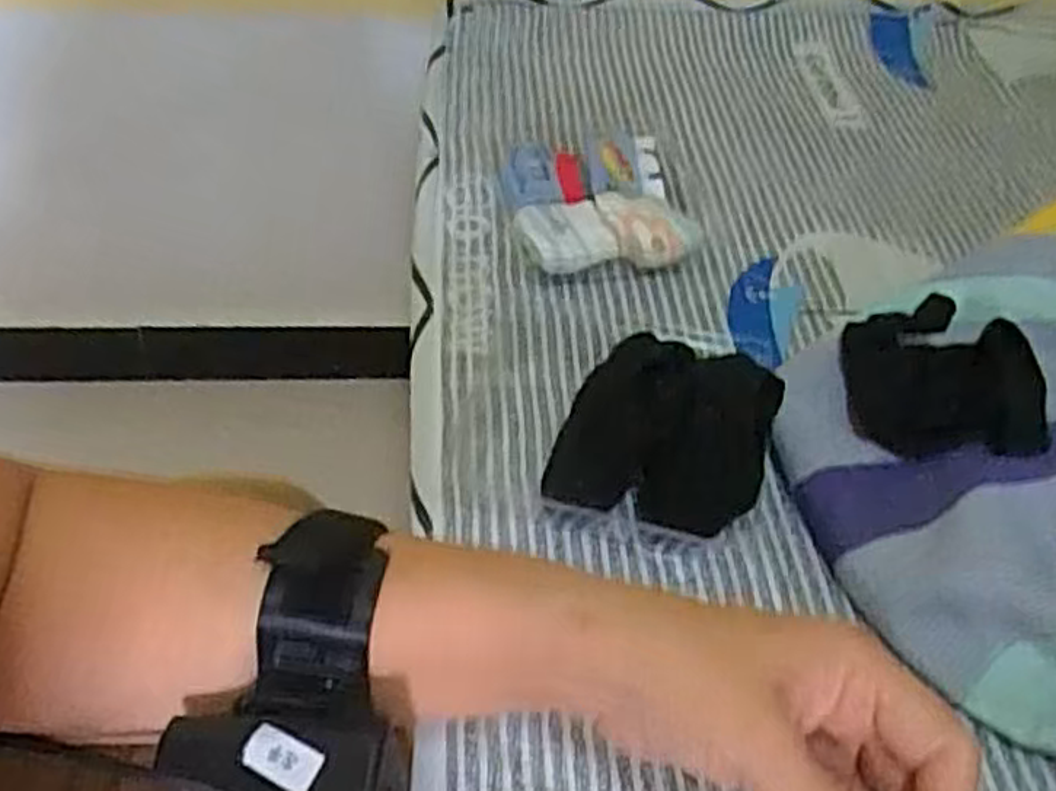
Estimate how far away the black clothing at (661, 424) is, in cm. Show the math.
Edge pixels: (556, 434), (763, 485)
Real size: about 10.1 cm
Size in the image = sqrt((763 - 556)^2 + (485 - 434)^2) = 213 px
Focal length: about 960 px
Distance from the camera = focal length * real size / size in the image = 960 * 10.1 / 213 = 45.5 cm
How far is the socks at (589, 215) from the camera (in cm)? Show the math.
Edge pixels: (511, 224), (700, 225)
Real size: about 11.7 cm
Size in the image = sqrt((700 - 511)^2 + (225 - 224)^2) = 189 px
Distance from the camera = focal length * real size / size in the image = 960 * 11.7 / 189 = 59.4 cm
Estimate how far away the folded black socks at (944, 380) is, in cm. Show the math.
Edge pixels: (842, 376), (1044, 376)
Real size: about 10.0 cm
Size in the image = 1044 - 842 = 202 px
Distance from the camera = focal length * real size / size in the image = 960 * 10.0 / 202 = 47.5 cm
